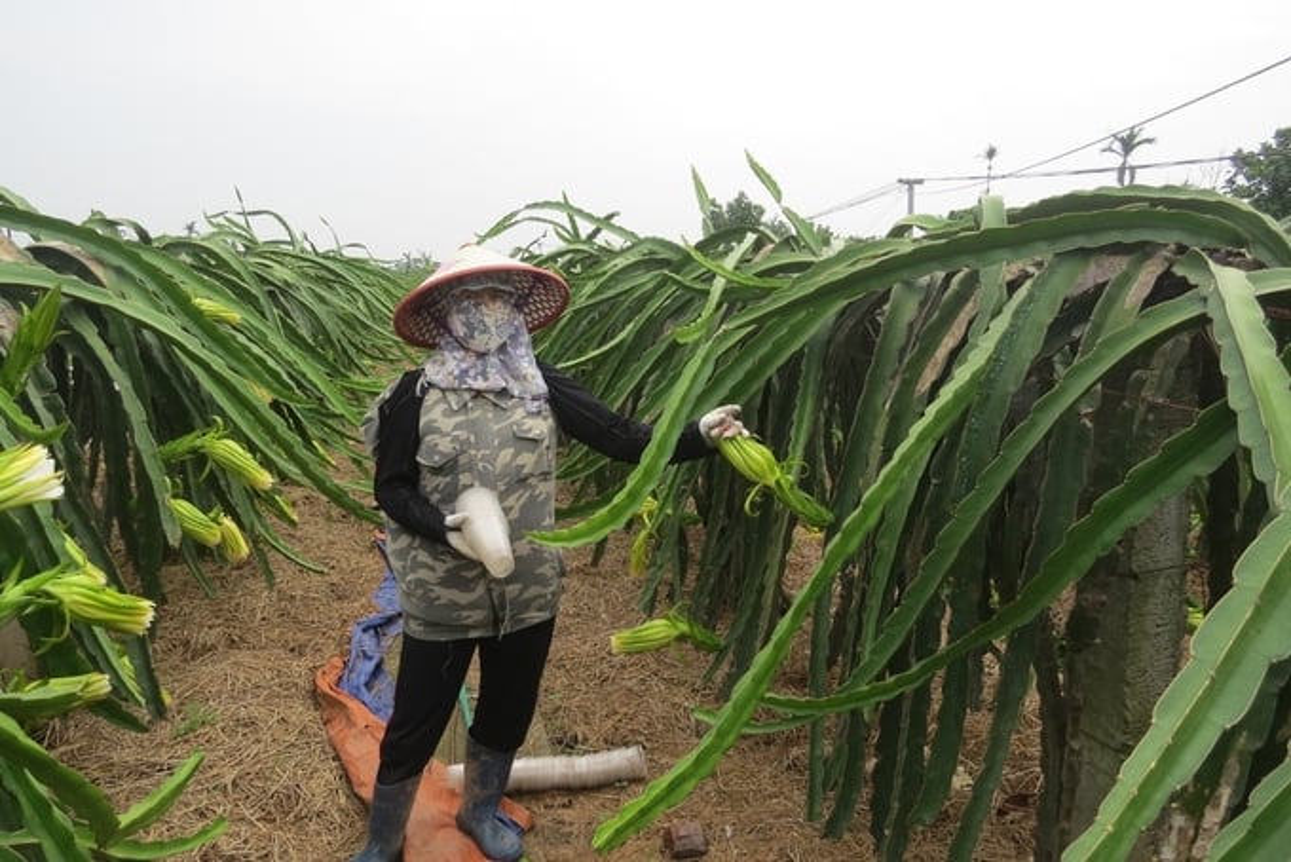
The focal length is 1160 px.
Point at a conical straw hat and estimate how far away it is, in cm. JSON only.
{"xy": [467, 266], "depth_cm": 266.2}
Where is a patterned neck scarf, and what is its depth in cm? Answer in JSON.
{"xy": [485, 348], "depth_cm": 269.9}
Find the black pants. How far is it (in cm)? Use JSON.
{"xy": [441, 695], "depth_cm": 284.8}
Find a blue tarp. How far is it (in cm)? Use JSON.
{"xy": [374, 648], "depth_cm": 390.2}
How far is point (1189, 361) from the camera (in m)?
1.905
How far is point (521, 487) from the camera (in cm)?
271.2
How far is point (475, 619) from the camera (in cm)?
276.5
